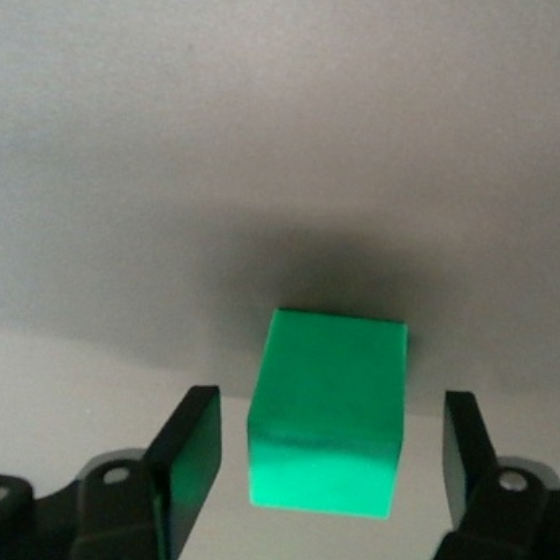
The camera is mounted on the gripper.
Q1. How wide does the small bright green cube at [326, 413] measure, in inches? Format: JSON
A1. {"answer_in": 1.3}

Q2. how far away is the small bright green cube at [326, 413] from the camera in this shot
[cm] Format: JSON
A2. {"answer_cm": 14.0}

